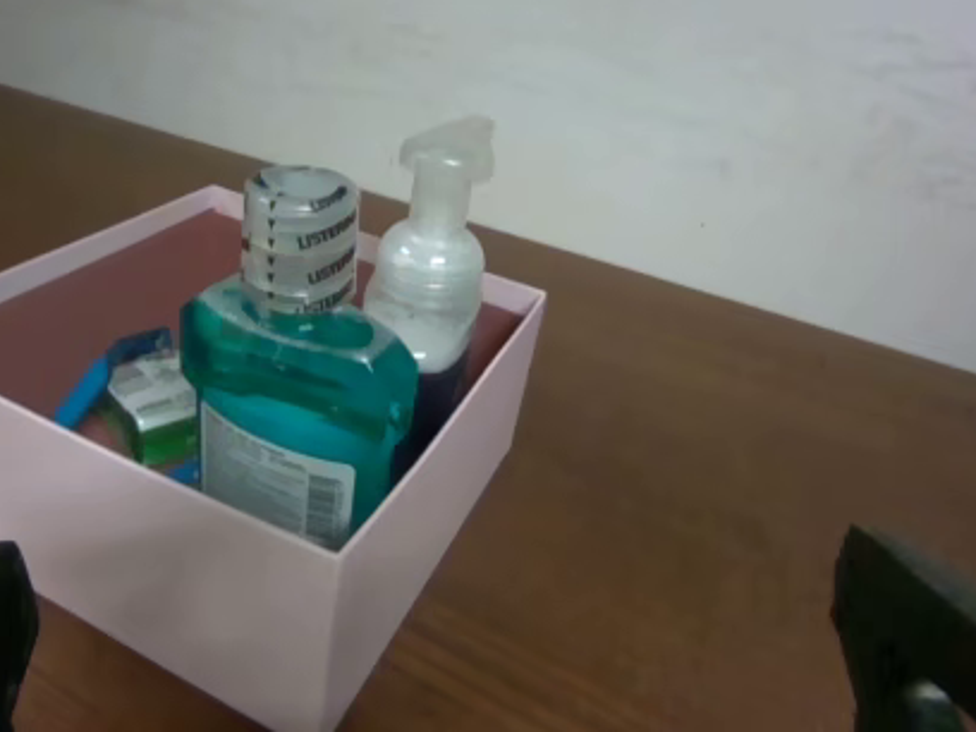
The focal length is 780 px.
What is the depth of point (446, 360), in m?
0.30
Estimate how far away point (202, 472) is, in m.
0.26
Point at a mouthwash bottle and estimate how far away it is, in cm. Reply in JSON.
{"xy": [300, 371], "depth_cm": 22.0}
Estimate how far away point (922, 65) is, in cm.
48.8
